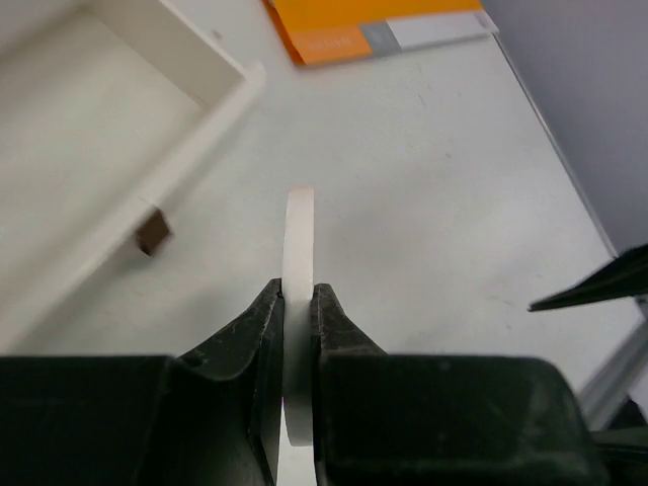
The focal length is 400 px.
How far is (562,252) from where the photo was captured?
18.94 inches

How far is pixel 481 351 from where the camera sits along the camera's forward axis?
391mm

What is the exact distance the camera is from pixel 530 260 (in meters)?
0.45

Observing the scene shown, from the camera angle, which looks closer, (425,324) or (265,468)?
(265,468)

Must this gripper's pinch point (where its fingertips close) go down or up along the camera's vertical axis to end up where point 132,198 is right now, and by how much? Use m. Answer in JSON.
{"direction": "up", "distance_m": 0.043}

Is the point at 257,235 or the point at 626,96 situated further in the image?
the point at 626,96

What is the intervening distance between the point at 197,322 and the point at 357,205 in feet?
0.58

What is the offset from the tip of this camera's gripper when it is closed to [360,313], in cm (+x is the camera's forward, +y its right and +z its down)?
(19.8, 4.4, 4.1)

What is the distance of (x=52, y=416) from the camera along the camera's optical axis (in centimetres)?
3.1

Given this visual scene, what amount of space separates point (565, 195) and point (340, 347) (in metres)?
0.54

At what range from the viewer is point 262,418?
6.8cm

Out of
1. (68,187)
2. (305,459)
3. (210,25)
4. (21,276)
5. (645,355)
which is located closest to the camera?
(21,276)

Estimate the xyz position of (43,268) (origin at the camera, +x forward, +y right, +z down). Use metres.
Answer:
(0.258, -0.179, 0.014)

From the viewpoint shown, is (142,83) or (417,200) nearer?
(142,83)

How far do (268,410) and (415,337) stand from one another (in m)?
0.31

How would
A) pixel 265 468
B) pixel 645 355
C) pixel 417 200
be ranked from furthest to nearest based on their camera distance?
pixel 645 355 → pixel 417 200 → pixel 265 468

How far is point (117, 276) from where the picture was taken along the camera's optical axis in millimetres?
275

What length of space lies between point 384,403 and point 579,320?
53.3cm

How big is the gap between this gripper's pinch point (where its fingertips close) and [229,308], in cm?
16.7

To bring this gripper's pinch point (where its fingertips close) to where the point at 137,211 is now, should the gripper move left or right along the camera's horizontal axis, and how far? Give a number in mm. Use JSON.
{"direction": "left", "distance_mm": 94}

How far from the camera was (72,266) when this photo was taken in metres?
0.20

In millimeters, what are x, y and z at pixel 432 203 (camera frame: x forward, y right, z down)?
(414, 121, -46)

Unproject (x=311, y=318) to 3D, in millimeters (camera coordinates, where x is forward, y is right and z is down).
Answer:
(110, -1, 20)

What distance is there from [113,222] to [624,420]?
556 millimetres

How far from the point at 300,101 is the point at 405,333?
0.24 m

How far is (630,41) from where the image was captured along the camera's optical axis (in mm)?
478

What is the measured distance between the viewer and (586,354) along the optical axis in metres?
0.45
